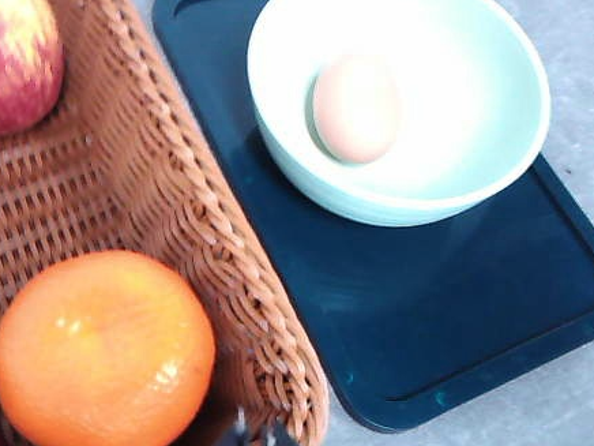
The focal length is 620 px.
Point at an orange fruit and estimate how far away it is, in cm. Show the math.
Location: (102, 349)
Edges: (0, 322), (206, 391)
Size in the image = sqrt((206 - 0)^2 + (391 - 322)^2) = 217 px
True size ≈ 7.4 cm
Distance = focal length * true size / size in the image = 620 * 7.4 / 217 = 21.1 cm
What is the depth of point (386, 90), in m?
0.328
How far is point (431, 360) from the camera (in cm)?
29.1
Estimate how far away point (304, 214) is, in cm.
31.4
